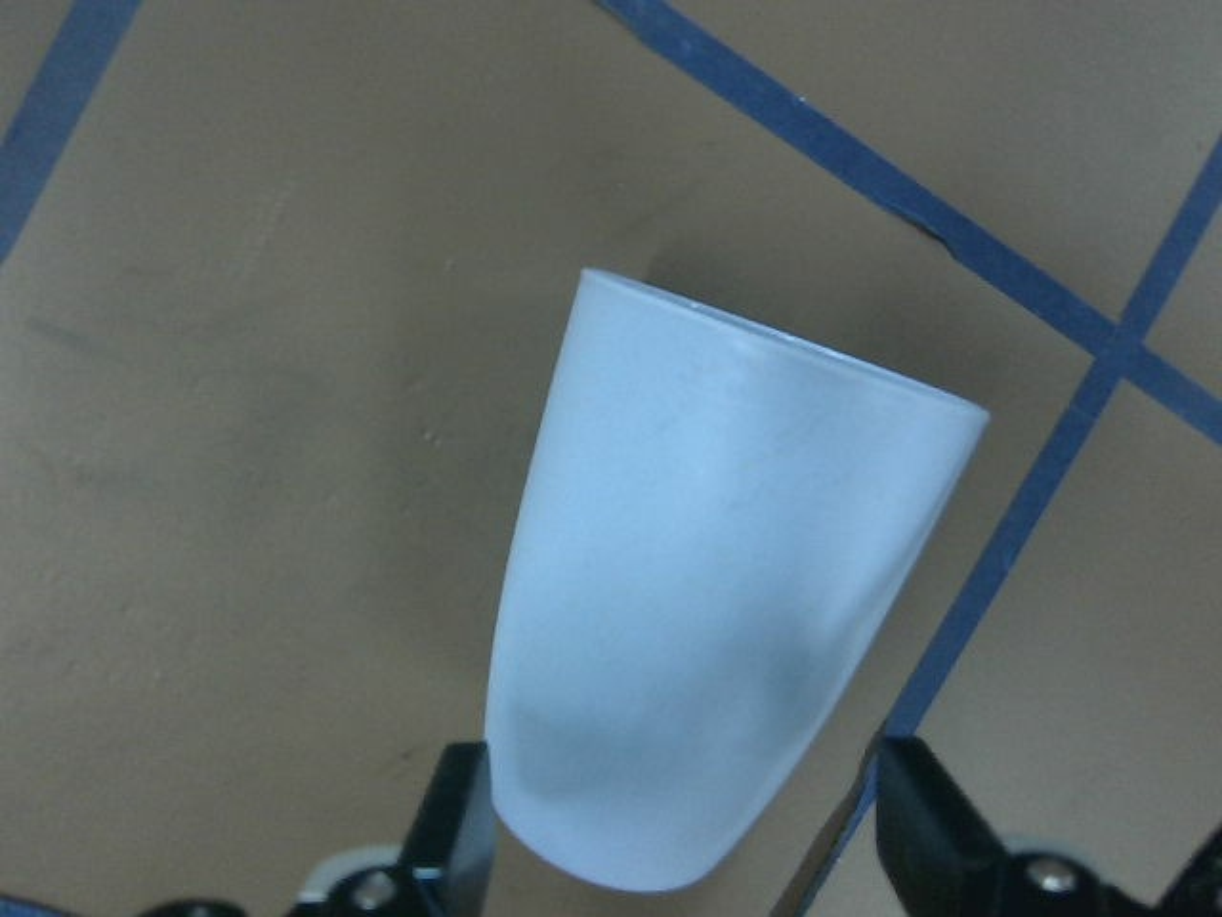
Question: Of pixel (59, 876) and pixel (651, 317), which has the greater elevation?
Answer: pixel (651, 317)

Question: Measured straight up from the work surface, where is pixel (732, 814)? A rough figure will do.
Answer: 43 millimeters

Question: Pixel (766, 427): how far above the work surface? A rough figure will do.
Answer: 55 millimeters

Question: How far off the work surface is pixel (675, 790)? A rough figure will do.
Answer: 48 millimeters

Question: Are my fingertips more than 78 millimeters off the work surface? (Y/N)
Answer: N

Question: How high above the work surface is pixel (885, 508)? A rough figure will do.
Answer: 49 millimeters

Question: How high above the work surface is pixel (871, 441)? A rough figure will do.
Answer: 52 millimeters

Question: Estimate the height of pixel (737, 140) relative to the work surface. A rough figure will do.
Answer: 0 millimeters

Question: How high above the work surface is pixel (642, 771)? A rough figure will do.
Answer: 49 millimeters

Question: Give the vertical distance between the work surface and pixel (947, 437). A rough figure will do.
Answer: 44 millimeters

